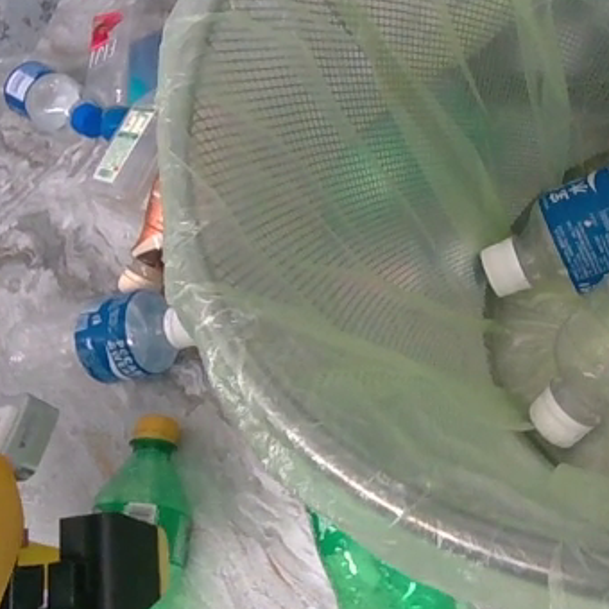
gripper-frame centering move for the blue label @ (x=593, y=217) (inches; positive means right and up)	[5, -3]
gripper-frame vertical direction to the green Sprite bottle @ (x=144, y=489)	down
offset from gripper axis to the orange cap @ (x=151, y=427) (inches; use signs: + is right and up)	[-5, -10]
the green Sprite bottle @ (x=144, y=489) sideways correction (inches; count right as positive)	-5
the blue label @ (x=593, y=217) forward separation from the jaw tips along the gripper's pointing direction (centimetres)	26
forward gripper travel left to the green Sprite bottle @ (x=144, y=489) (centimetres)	25
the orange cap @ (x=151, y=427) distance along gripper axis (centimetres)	30
